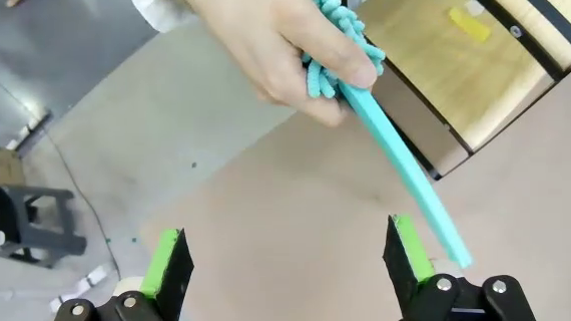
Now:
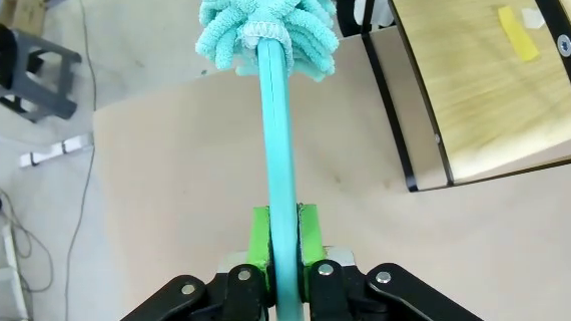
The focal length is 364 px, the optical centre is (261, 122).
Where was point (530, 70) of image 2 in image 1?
[489, 46]
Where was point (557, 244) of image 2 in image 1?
[568, 162]
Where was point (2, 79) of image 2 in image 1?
[10, 235]
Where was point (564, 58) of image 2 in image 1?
[517, 38]
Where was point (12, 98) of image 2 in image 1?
[22, 251]
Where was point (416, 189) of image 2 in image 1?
[440, 176]
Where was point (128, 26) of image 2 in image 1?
[106, 148]
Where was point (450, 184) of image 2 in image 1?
[470, 154]
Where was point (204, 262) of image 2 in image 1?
[297, 314]
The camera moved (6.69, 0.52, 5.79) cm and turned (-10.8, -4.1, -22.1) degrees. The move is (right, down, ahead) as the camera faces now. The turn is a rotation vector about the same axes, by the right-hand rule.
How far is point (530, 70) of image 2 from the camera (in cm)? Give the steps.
Same point in image 1: (489, 46)
Lens distortion: too large to triangulate
Estimated depth ≈ 24.3 cm
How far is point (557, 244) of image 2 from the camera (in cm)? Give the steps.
Same point in image 1: (568, 162)
Lens distortion: too large to triangulate
Estimated depth ≈ 33.7 cm
